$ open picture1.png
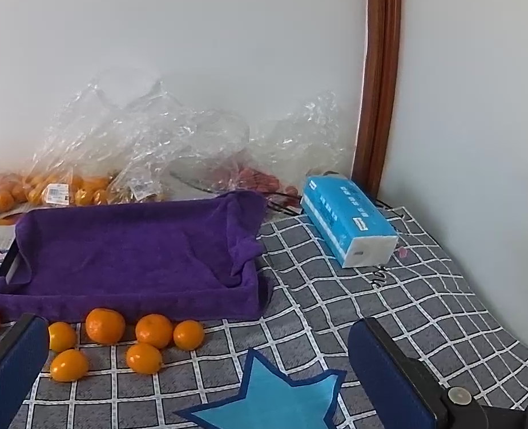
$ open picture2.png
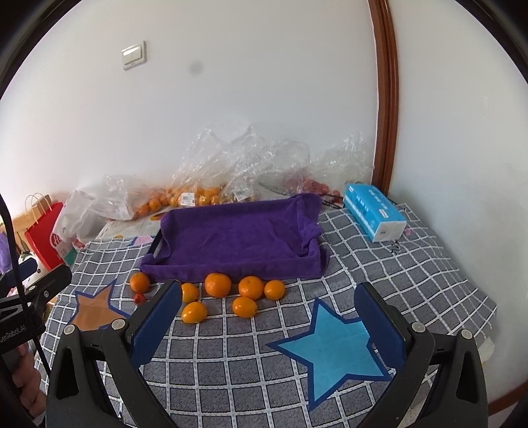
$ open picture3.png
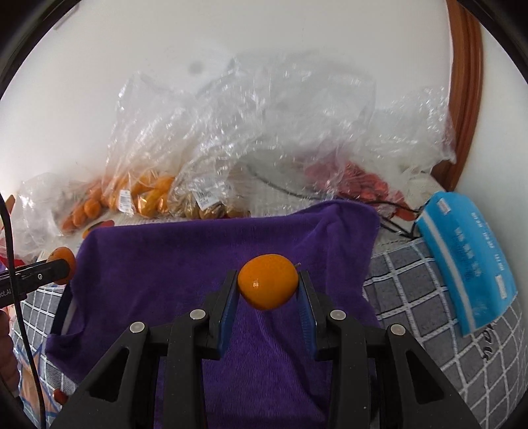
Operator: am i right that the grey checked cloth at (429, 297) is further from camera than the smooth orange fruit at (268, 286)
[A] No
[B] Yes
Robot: B
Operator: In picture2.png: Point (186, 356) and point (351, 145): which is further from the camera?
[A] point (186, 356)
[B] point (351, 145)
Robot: B
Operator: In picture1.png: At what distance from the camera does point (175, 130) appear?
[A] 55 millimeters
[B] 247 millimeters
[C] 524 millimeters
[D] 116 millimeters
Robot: C
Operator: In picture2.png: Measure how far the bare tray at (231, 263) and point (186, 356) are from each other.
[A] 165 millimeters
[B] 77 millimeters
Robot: A
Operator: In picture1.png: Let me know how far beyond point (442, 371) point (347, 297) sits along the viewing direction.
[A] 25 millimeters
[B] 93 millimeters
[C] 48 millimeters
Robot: B
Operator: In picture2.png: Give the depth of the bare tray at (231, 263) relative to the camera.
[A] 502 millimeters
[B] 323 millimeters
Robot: B
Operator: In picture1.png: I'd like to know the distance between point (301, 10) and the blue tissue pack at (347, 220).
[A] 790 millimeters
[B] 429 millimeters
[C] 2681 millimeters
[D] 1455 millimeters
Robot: B
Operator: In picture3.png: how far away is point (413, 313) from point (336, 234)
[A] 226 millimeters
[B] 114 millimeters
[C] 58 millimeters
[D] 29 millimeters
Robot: B
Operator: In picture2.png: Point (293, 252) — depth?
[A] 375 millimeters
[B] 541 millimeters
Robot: A
